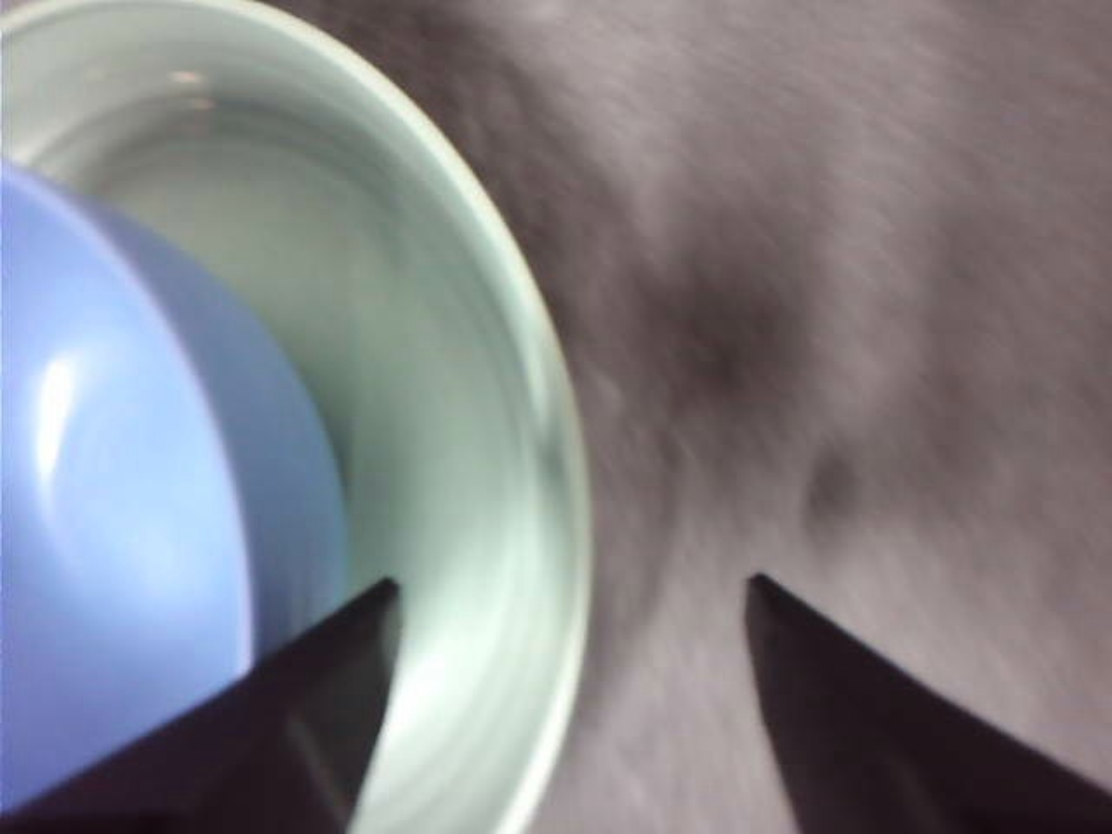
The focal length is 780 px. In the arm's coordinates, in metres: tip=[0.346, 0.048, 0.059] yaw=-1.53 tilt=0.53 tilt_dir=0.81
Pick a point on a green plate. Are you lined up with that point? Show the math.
Green plate: at (523, 346)
Spot straight below the gripper: (634, 567)
Gap right in the image ≈ -0.017 m
Gap up in the image ≈ 0.042 m
Image right, in the arm's axes = (cos(yaw), sin(yaw)) = (cos(-1.53), sin(-1.53)) = (0.041, -0.999)
Image up, in the arm's axes = (-sin(yaw), cos(yaw)) = (0.999, 0.041)
Move = gap right · image right + gap up · image up = -0.017 · (0.041, -0.999) + 0.042 · (0.999, 0.041) = (0.041, 0.019) m
New position = tip + move = (0.346, 0.048) + (0.041, 0.019) = (0.387, 0.067) m
Length of the move = √(0.041² + 0.019²) = 0.045 m
Lined up (within 0.02 m)? 0.045 ≥ 0.02, so no
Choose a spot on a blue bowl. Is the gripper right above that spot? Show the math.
Blue bowl: at (124, 487)
Spot straight below the gripper: (634, 567)
Gap right in the image ≈ -0.110 m
Gap up in the image ≈ 0.012 m
Image right, in the arm's axes = (cos(yaw), sin(yaw)) = (cos(-1.53), sin(-1.53)) = (0.041, -0.999)
Image up, in the arm's axes = (-sin(yaw), cos(yaw)) = (0.999, 0.041)
Move = gap right · image right + gap up · image up = -0.110 · (0.041, -0.999) + 0.012 · (0.999, 0.041) = (0.007, 0.110) m
New position = tip + move = (0.346, 0.048) + (0.007, 0.110) = (0.353, 0.158) m
Length of the move = √(0.007² + 0.110²) = 0.110 m
Lined up (within 0.02 m)? 0.110 ≥ 0.02, so no
